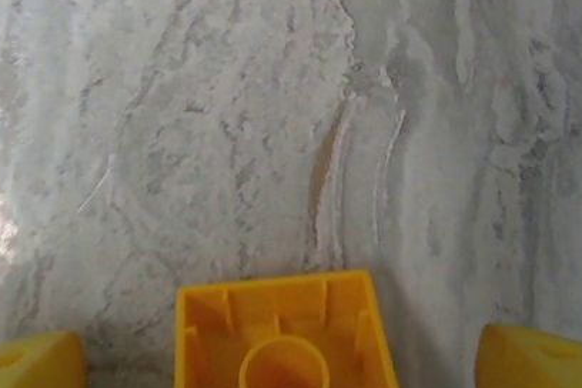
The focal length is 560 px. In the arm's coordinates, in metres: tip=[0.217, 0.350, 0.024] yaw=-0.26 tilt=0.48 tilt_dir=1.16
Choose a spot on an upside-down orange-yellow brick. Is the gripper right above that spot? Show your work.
Upside-down orange-yellow brick: at (290, 384)
Going straight down, the gripper lands at: (282, 355)
Gap right in the image ≈ 0.001 m
Gap up in the image ≈ -0.004 m
Image right, in the arm's axes = (cos(yaw), sin(yaw)) = (cos(-0.26), sin(-0.26)) = (0.966, -0.257)
Image up, in the arm's axes = (-sin(yaw), cos(yaw)) = (0.257, 0.966)
Move = gap right × image right + gap up × image up = 0.001 × (0.966, -0.257) + (-0.004) × (0.257, 0.966) = (0.000, -0.004) m
Goal = tip + move = (0.217, 0.350) + (0.000, -0.004) = (0.217, 0.346) m
Distance to move = √(0.000² + (-0.004)²) = 0.004 m
Lined up (within 0.02 m)? 0.004 < 0.02, so yes
